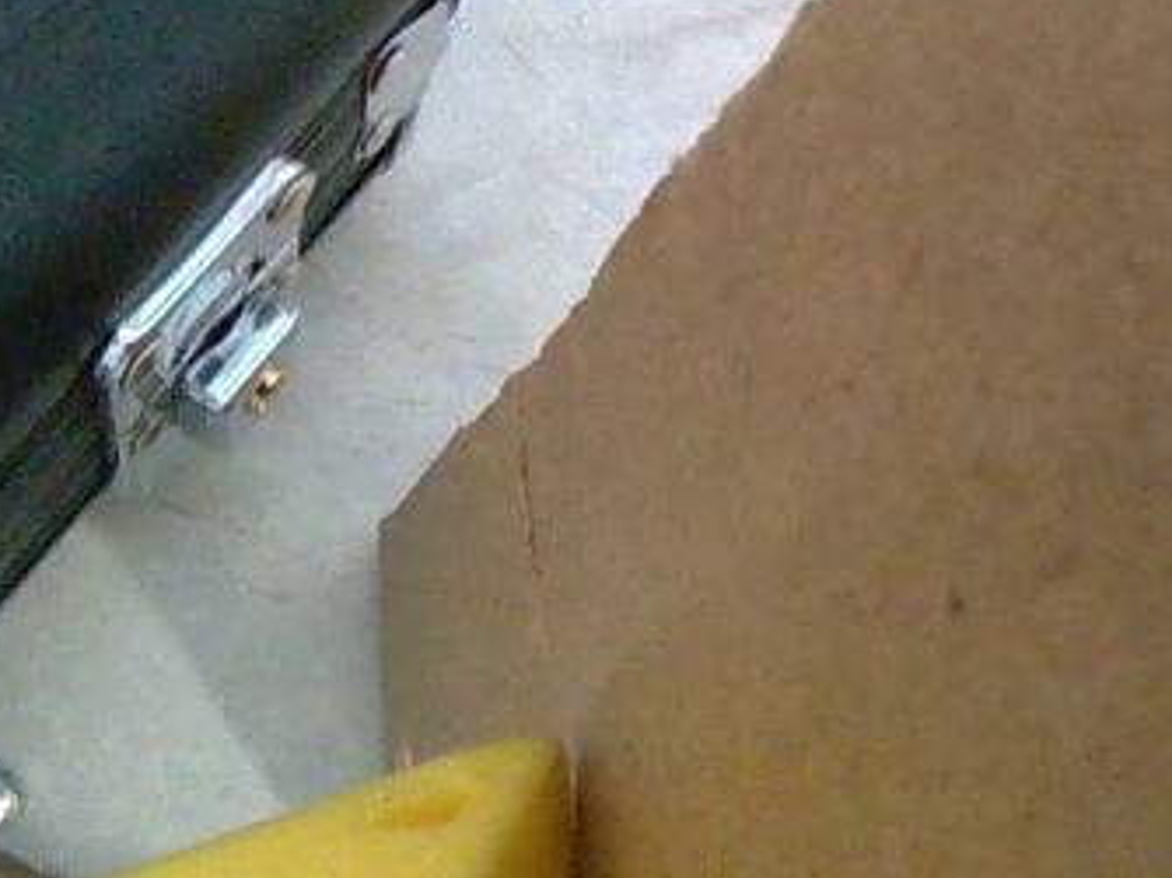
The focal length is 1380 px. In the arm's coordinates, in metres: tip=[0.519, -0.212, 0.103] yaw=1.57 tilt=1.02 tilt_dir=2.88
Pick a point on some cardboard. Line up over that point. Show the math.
Cardboard: at (1002, 711)
Going straight down, the gripper lands at: (803, 814)
Gap right in the image ≈ -0.006 m (measured parallel to the ground, though from here the point appears right of the landing spot)
Gap up in the image ≈ -0.002 m
Image right, in the arm's axes = (cos(yaw), sin(yaw)) = (cos(1.57), sin(1.57)) = (0.001, 1.000)
Image up, in the arm's axes = (-sin(yaw), cos(yaw)) = (-1.000, 0.001)
Move = gap right × image right + gap up × image up = -0.006 × (0.001, 1.000) + (-0.002) × (-1.000, 0.001) = (0.002, -0.006) m
New position = tip + move = (0.519, -0.212) + (0.002, -0.006) = (0.521, -0.218) m
Distance to move = √(0.002² + (-0.006)²) = 0.006 m
Lined up before moving (within 0.02 m)? 0.006 < 0.02, so yes
